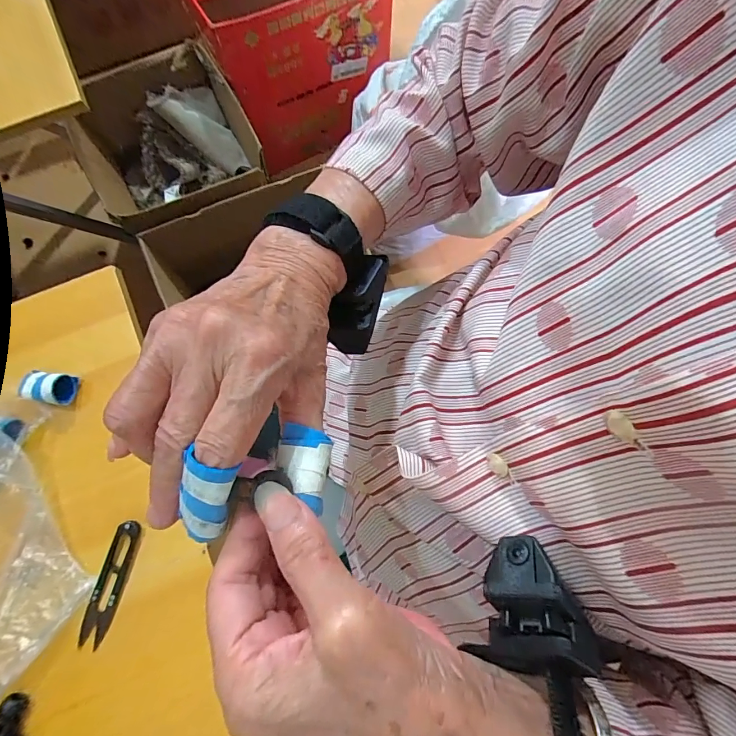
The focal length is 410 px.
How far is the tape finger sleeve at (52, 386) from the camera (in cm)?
37.8
